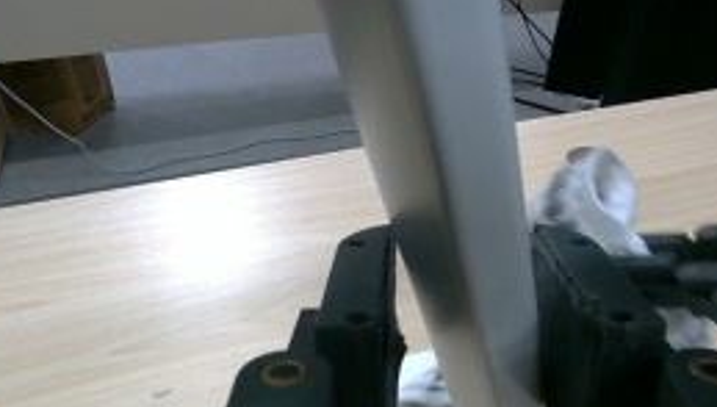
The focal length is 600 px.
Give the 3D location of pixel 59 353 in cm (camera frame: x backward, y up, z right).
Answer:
(-33.9, -8.2, -16.2)

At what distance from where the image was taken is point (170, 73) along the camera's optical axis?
7.489 feet

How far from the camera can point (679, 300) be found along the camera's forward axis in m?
0.218

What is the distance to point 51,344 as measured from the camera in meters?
0.344

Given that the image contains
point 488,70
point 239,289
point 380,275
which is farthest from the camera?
point 239,289

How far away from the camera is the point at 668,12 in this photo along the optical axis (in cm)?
140.0

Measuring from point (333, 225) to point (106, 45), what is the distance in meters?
1.311

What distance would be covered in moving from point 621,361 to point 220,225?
384mm

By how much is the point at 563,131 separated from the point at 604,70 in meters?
1.213

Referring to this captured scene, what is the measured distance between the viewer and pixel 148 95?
2122 millimetres

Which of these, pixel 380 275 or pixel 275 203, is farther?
pixel 275 203

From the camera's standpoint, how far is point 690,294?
0.213 m

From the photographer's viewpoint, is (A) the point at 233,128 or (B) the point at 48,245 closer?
(B) the point at 48,245

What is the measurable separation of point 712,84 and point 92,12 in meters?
1.462

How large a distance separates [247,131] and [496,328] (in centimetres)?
189.1

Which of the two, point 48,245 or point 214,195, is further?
point 214,195

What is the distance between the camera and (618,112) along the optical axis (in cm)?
58.1

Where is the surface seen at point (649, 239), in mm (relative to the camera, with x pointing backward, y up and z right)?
(-251, -16, 127)

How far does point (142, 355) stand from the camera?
0.336 metres

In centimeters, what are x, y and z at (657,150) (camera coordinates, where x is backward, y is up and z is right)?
(-52.0, 4.8, 26.9)

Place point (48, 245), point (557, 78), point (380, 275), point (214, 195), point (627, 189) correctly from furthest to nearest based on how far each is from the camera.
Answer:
point (557, 78)
point (214, 195)
point (48, 245)
point (627, 189)
point (380, 275)

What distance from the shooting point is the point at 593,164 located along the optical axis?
260 mm
